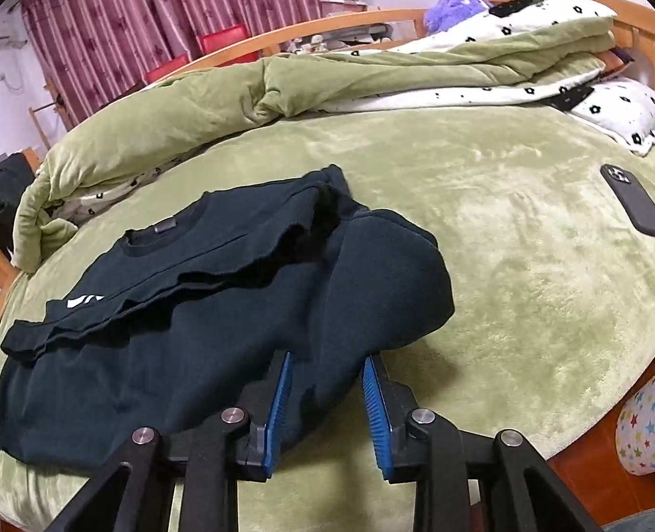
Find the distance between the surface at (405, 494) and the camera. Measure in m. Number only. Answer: 0.132
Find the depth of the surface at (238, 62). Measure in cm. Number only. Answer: 90.6
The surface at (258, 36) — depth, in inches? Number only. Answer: 32.6
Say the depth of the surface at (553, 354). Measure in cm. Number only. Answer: 15.9
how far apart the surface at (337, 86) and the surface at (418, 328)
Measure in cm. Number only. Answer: 59.6
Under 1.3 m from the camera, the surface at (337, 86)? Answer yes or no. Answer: Yes.
